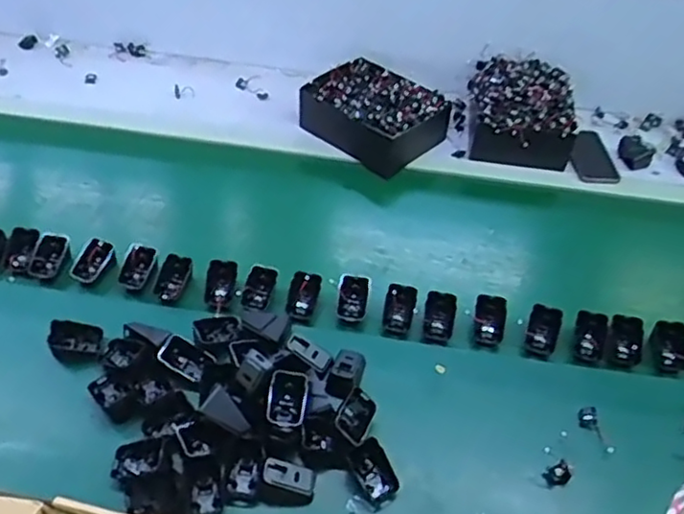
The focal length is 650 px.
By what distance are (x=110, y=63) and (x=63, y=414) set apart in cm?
82.1

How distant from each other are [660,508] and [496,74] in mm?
835

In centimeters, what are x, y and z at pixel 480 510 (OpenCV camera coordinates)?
(16.6, 30.4, 78.3)

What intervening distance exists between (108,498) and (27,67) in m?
0.992

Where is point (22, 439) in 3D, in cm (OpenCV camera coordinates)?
(-39.9, 22.8, 81.6)

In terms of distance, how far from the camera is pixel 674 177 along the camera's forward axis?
122.5 centimetres

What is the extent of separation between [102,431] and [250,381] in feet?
0.650

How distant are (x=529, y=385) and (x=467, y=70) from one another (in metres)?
0.667

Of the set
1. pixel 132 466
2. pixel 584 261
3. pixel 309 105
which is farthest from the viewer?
pixel 309 105

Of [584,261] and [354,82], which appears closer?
[584,261]

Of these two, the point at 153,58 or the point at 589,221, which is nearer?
the point at 589,221

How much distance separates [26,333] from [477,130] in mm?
814

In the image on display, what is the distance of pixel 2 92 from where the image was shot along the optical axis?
1315 mm

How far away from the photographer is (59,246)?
992 mm

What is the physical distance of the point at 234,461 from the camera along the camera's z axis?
2.632ft

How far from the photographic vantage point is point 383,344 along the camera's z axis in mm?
932

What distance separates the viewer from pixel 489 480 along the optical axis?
2.655 ft

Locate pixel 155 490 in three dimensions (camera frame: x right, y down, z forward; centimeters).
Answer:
(-21.8, 27.4, 76.5)

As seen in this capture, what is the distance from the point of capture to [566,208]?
1.122m

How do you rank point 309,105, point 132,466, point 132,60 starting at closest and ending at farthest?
point 132,466 < point 309,105 < point 132,60

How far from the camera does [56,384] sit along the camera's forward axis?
2.842ft

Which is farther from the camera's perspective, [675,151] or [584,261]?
[675,151]

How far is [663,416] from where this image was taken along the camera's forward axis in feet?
2.860
